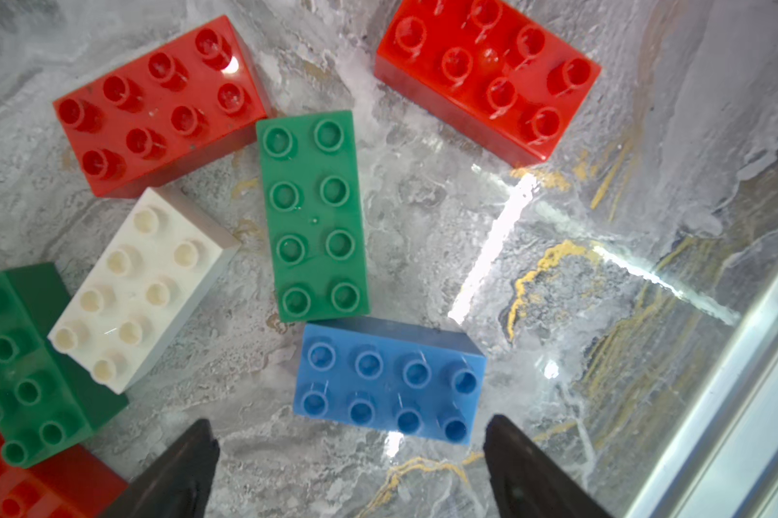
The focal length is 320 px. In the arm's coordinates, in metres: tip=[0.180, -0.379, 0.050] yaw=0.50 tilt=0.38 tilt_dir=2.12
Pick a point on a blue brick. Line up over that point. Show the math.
Blue brick: at (392, 376)
Spot straight below the gripper: (353, 403)
Gap right in the image ≈ 0.013 m
Gap up in the image ≈ 0.007 m
Image right, in the arm's axes = (cos(yaw), sin(yaw)) = (cos(0.50), sin(0.50)) = (0.878, 0.479)
Image up, in the arm's axes = (-sin(yaw), cos(yaw)) = (-0.479, 0.878)
Move = gap right × image right + gap up × image up = 0.013 × (0.878, 0.479) + 0.007 × (-0.479, 0.878) = (0.008, 0.012) m
Goal = tip + move = (0.180, -0.379) + (0.008, 0.012) = (0.188, -0.367) m
Length of the move = √(0.008² + 0.012²) = 0.014 m
Lined up already (within 0.02 m)? 0.014 < 0.02, so yes
